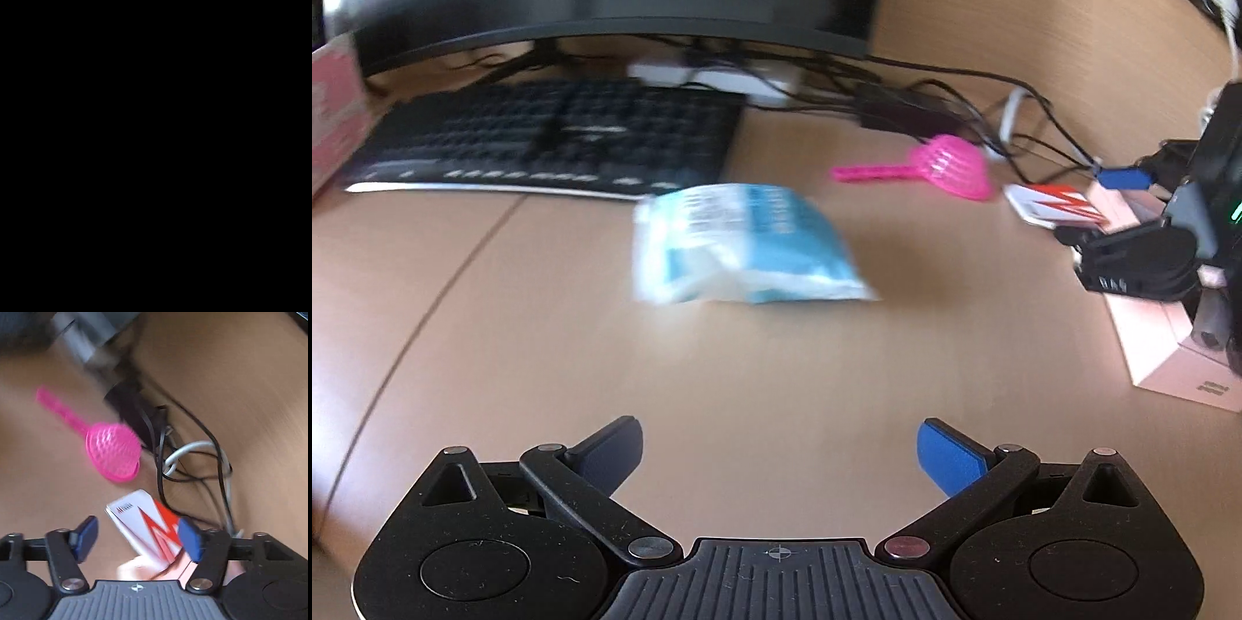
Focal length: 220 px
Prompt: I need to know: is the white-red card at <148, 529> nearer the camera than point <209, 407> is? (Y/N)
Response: Y

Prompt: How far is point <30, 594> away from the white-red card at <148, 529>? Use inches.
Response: 6.5 inches

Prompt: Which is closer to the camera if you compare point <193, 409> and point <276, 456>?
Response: point <276, 456>

